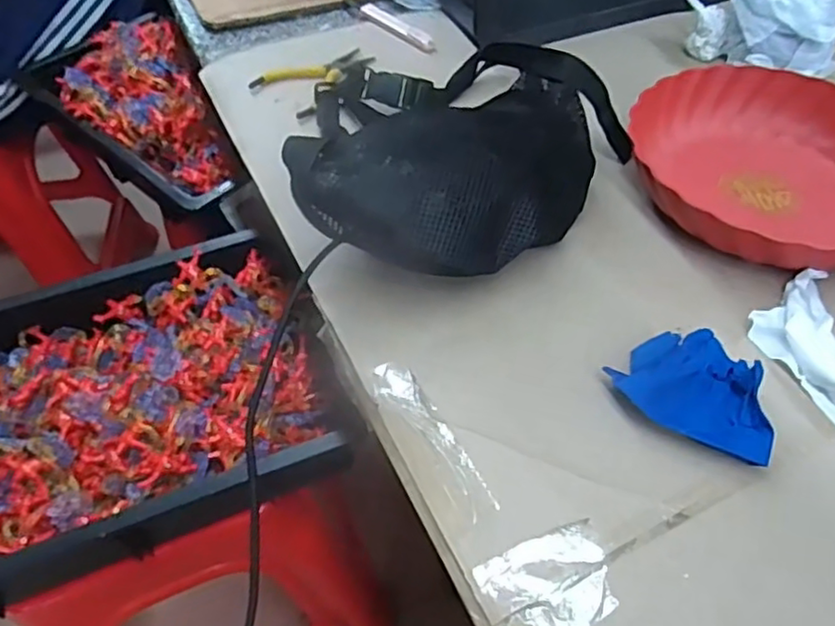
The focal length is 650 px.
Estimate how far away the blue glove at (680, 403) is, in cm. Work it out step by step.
Edge pixels: (602, 369), (773, 443)
Actual size ~ 12.2 cm
Apparent size = sqrt((773 - 602)**2 + (443 - 369)**2) = 186 px
Distance = focal length * actual size / apparent size = 650 * 12.2 / 186 = 42.6 cm
